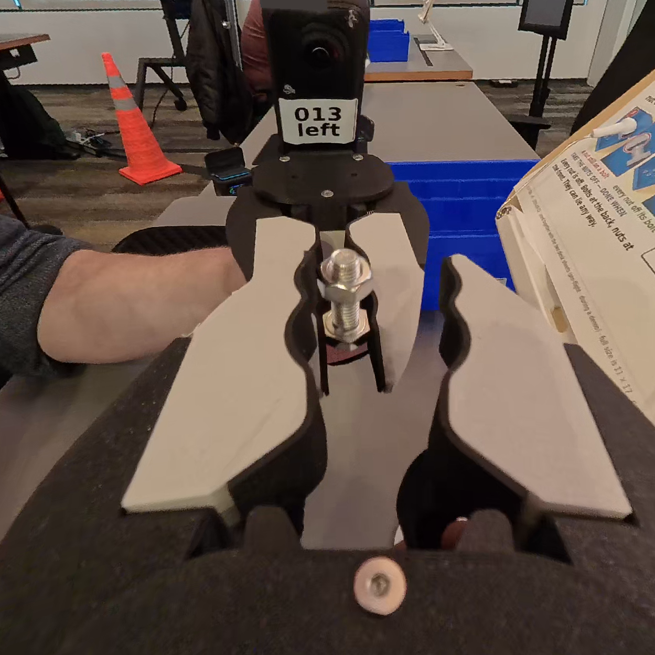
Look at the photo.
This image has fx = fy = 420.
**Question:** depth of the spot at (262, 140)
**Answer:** 45.2 inches

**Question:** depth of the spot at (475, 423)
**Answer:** 2.8 inches

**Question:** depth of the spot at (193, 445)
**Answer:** 2.9 inches

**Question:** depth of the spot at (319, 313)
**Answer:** 6.2 inches

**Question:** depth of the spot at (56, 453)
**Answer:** 14.9 inches

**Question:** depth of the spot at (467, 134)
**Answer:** 43.4 inches

